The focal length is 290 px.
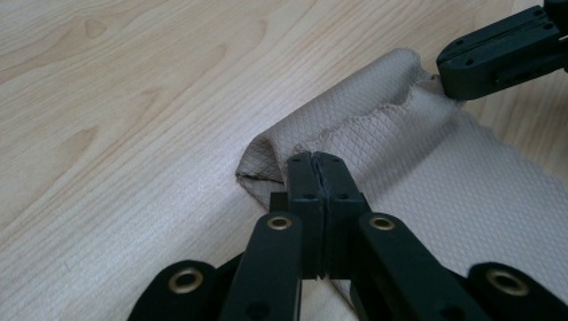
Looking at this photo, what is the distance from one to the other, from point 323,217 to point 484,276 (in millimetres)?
37

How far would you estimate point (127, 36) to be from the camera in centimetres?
16.6

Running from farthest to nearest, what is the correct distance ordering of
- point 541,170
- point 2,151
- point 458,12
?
point 458,12 → point 541,170 → point 2,151

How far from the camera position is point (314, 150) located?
10.3cm

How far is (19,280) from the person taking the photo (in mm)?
109

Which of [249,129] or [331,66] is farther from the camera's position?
[331,66]

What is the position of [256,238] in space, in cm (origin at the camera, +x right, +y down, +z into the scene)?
(-0.6, 1.7, 6.4)

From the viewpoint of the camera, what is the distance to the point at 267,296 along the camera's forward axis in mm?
51

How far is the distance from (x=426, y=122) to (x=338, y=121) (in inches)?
1.39

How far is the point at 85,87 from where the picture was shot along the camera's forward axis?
0.486 feet

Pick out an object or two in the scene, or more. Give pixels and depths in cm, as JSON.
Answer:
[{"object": "fabric", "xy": [403, 153], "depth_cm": 11.9}]

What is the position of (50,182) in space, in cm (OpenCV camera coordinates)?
(-10.2, 0.9, 12.5)

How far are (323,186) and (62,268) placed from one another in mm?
107

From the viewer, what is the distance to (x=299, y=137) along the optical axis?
10.9cm

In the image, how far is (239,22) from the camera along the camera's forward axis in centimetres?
18.2

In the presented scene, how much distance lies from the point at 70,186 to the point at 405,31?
0.706 ft

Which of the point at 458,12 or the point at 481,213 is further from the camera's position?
the point at 458,12

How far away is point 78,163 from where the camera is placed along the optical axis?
0.13 meters
